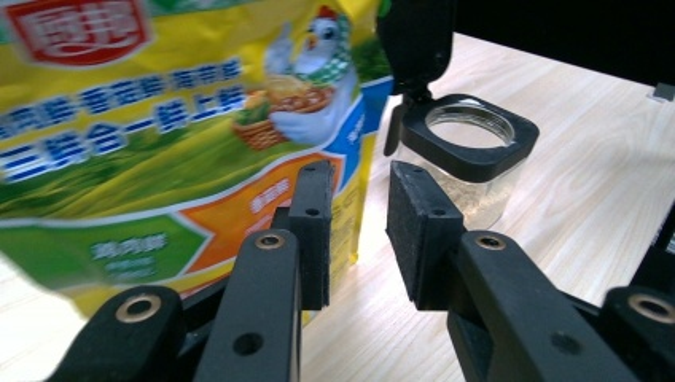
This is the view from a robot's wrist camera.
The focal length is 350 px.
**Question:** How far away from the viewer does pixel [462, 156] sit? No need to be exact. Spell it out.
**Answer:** twenty centimetres

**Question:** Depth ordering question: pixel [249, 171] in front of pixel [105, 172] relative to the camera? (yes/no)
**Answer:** no

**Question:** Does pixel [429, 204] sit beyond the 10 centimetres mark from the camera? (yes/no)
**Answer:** no

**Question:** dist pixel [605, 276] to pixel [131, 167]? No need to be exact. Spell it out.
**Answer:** twenty-nine centimetres

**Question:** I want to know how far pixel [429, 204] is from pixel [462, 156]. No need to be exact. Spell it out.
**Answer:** thirteen centimetres

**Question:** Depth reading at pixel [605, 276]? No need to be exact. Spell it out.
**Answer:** twenty-four centimetres

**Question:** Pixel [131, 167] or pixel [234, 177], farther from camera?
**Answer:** pixel [234, 177]

